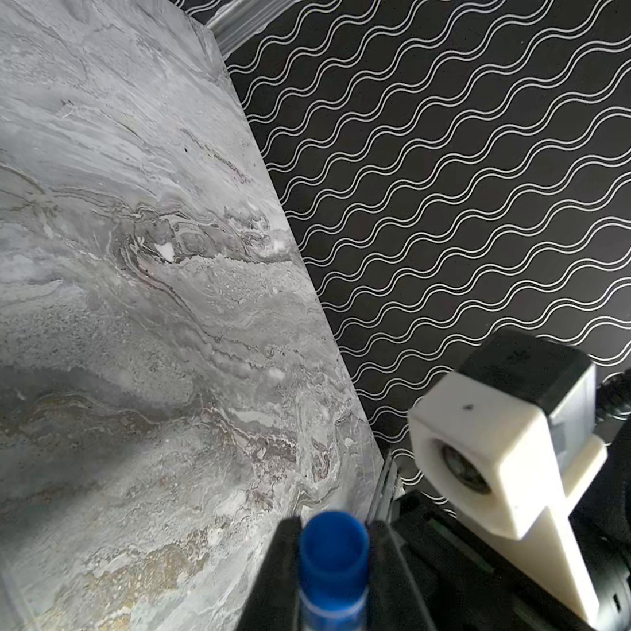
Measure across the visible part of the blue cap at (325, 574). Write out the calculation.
Real size ≈ 1.3 cm
Endpoints: (299, 574), (368, 574)
Apparent size = 368 - 299 = 69 px
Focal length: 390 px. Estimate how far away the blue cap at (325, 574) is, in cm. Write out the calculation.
Depth = focal length · real size / apparent size = 390 · 1.3 / 69 = 7.3 cm
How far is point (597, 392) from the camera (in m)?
0.126
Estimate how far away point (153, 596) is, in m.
0.248
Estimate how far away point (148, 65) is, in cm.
41.5
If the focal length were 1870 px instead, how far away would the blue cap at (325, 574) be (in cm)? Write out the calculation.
Depth = focal length · real size / apparent size = 1870 · 1.3 / 69 = 35.2 cm
